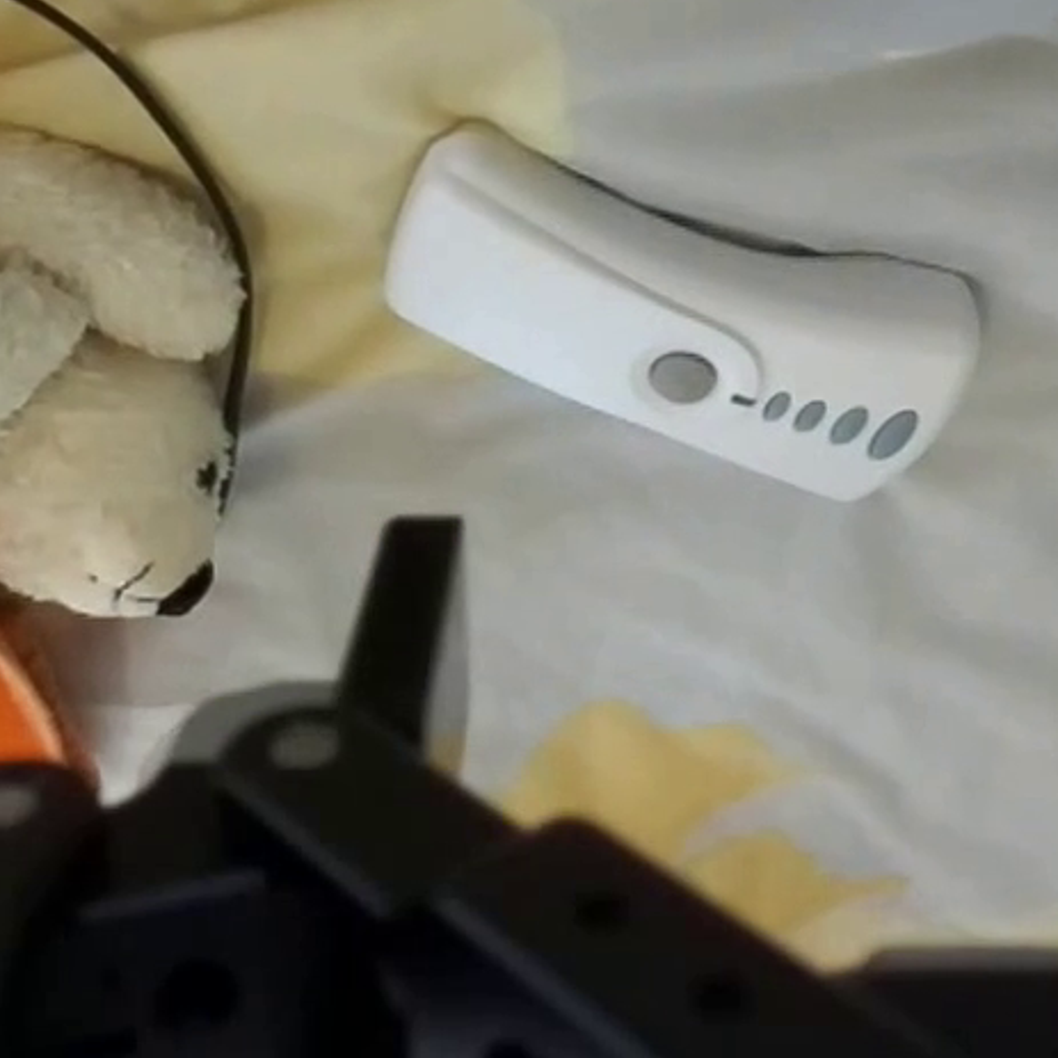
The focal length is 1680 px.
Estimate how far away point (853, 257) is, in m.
0.371
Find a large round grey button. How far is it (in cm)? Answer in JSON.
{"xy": [682, 378], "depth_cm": 36.6}
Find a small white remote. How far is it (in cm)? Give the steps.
Pixel: (773, 355)
Opposite edges: (396, 232), (955, 404)
Apparent size = sqrt((955 - 396)**2 + (404 - 232)**2) = 585 px
True size ~ 13.0 cm
Distance = focal length * true size / apparent size = 1680 * 13.0 / 585 = 37.3 cm
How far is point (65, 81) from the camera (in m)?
0.342
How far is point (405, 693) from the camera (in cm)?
12.6
